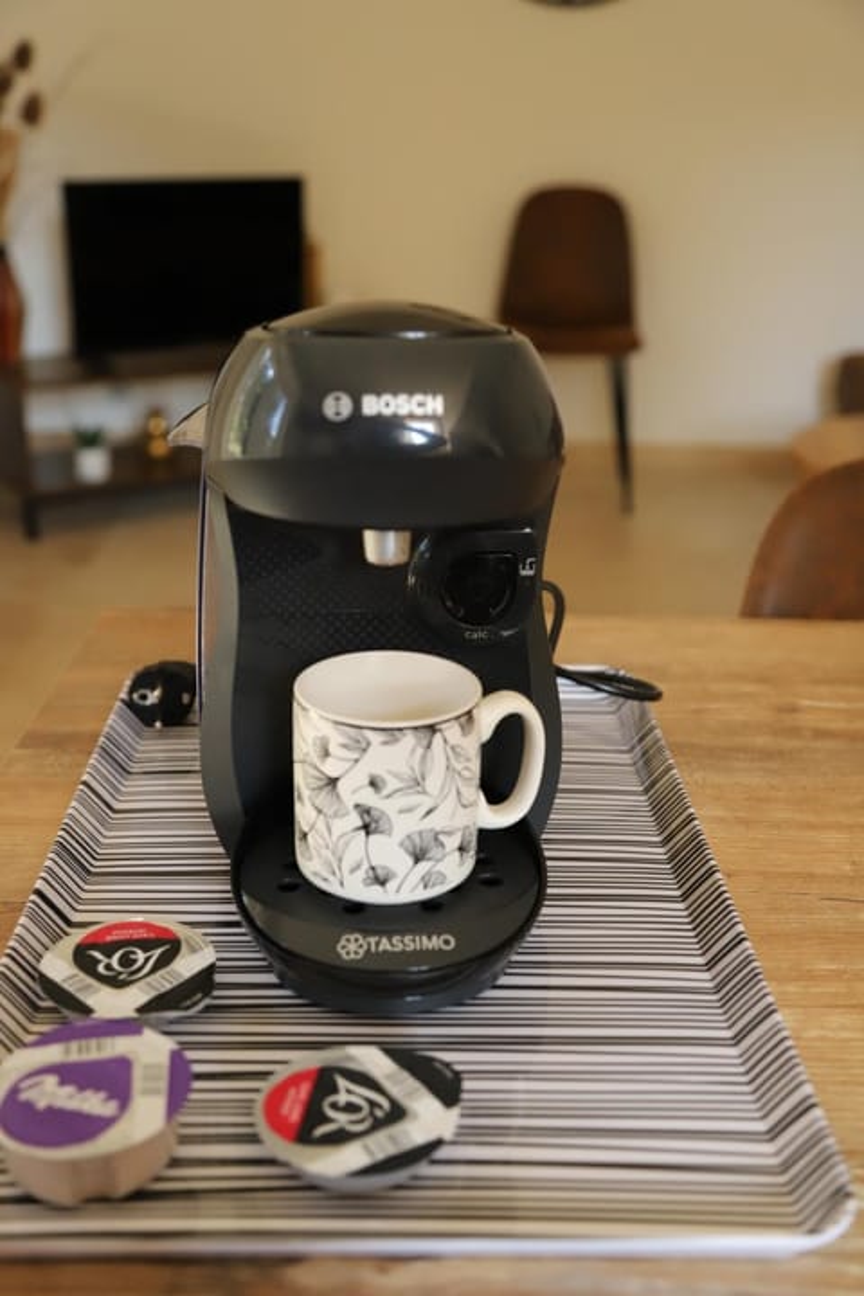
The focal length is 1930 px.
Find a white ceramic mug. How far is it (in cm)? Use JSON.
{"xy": [398, 773], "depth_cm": 71.8}
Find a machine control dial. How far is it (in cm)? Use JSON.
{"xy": [476, 582], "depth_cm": 78.8}
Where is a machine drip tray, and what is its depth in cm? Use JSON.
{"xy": [387, 933], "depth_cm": 71.5}
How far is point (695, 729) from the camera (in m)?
0.944
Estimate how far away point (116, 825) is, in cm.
83.4
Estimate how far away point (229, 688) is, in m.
0.788
